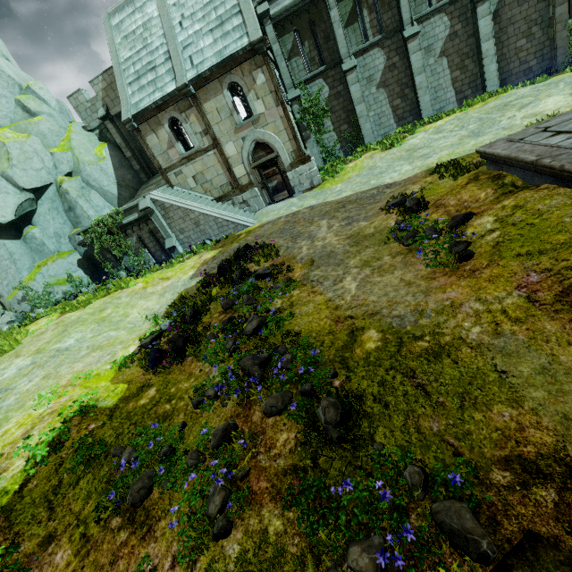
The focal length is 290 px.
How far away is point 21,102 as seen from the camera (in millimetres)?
18797

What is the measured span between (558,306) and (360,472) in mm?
3554

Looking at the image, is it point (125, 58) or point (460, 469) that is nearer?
point (460, 469)

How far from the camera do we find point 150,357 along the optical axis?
7.54 m

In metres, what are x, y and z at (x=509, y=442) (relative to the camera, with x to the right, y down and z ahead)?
(2.38, 1.67, 3.04)

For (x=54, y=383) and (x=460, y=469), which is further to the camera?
(x=54, y=383)

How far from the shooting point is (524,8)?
52.3 feet

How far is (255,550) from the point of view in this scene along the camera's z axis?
10.3 feet

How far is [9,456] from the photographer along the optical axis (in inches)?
220

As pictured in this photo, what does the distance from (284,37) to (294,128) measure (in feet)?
21.9

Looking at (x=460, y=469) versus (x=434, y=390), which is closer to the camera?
(x=460, y=469)

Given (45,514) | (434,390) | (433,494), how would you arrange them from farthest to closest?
(45,514)
(434,390)
(433,494)

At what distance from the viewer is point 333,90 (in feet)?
61.0

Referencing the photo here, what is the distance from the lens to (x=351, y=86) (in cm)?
1792

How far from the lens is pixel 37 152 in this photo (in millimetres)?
17781

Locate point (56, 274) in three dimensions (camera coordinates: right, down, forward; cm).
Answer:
(-1475, -72, 1841)

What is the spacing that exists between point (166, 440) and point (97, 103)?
24470mm

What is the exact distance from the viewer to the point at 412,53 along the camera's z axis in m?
16.9

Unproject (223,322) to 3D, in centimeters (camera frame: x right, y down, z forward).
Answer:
(-163, 95, 749)

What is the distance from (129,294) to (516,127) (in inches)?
694

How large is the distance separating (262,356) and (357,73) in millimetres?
19367

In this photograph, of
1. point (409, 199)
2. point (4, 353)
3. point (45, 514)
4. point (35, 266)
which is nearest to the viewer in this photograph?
point (45, 514)

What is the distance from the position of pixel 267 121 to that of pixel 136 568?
17587 millimetres
